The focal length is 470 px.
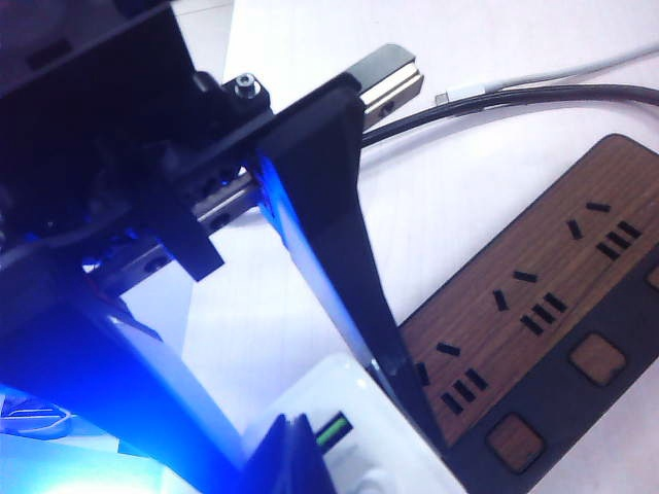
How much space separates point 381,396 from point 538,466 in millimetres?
95

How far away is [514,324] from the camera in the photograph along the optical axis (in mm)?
184

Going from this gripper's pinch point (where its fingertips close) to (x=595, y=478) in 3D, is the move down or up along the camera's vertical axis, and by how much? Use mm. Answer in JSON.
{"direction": "down", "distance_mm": 53}

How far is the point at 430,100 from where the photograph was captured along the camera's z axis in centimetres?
26.8

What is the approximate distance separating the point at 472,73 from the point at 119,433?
25.0 centimetres

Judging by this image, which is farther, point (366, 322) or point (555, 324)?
point (555, 324)

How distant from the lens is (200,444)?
0.097 meters

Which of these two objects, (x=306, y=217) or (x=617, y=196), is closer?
(x=306, y=217)

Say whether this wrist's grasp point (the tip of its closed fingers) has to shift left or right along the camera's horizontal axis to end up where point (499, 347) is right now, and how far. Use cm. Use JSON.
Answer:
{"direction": "right", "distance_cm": 7.3}

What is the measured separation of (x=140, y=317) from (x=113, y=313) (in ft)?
0.550

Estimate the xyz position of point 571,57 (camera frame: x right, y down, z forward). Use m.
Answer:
(0.128, -0.102, 0.255)

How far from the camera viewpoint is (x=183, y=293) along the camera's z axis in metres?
0.262

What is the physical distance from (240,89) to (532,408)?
14.8 centimetres

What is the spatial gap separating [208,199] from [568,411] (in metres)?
0.144

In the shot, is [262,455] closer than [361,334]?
Yes

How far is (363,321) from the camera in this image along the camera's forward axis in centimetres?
10.5

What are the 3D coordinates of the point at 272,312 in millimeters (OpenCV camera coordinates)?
(-33, 35, 244)

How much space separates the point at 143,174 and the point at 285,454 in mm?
70

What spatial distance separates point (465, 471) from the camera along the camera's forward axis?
6.66 inches

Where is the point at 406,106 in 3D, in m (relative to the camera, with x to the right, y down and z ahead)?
(0.041, -0.080, 0.270)

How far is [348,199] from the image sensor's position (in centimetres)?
11.0

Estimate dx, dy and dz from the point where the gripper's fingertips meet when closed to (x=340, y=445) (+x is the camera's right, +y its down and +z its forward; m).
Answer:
(0.010, 0.007, 0.007)

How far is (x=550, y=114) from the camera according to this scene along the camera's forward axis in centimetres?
24.6

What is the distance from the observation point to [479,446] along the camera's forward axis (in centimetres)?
17.1

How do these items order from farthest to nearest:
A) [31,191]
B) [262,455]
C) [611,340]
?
[611,340]
[31,191]
[262,455]

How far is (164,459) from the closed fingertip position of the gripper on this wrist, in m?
0.028

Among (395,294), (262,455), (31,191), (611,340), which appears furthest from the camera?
(395,294)
